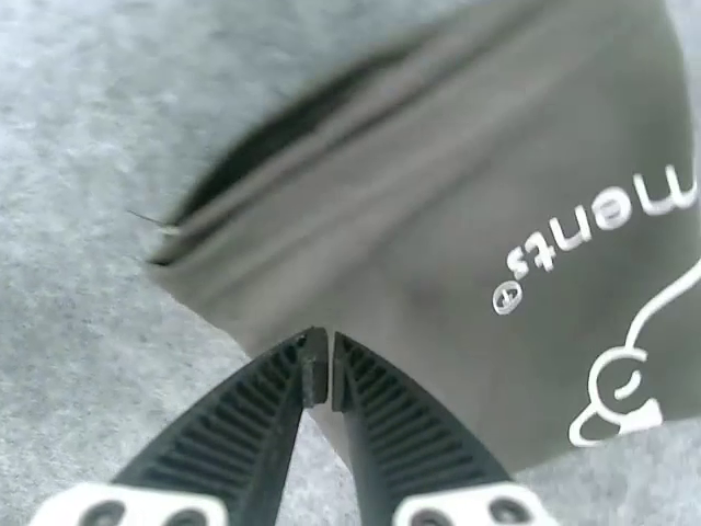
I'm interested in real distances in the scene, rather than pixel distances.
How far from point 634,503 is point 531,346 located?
0.11 m

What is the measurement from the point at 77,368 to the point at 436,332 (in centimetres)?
14.3

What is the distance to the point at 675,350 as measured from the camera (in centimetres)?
18.9

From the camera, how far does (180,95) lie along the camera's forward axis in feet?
0.52

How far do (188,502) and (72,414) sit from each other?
166 millimetres

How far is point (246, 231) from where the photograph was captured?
0.17 metres

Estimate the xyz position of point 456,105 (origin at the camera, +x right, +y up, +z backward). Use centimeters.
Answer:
(3.0, 5.0, -15.8)

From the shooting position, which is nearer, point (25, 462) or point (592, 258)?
point (592, 258)

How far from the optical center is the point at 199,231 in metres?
0.17

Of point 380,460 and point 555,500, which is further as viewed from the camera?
point 555,500

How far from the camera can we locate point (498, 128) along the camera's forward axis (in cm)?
16.1

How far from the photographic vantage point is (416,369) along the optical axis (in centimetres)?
18.6

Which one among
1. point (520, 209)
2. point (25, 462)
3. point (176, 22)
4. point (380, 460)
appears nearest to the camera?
point (380, 460)

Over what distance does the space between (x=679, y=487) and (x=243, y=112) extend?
249mm

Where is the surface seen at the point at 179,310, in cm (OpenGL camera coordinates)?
(-6.9, -1.8, -18.8)

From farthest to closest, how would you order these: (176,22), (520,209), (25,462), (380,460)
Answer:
1. (25,462)
2. (520,209)
3. (176,22)
4. (380,460)

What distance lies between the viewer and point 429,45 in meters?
0.15

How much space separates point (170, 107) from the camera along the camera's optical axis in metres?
0.16

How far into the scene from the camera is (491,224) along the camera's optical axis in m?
0.17

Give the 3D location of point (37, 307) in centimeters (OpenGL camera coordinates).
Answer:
(-12.2, -1.6, -18.6)

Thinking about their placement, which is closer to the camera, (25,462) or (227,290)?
(227,290)

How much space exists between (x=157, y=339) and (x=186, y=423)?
0.11 metres

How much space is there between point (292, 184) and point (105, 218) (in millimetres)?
67
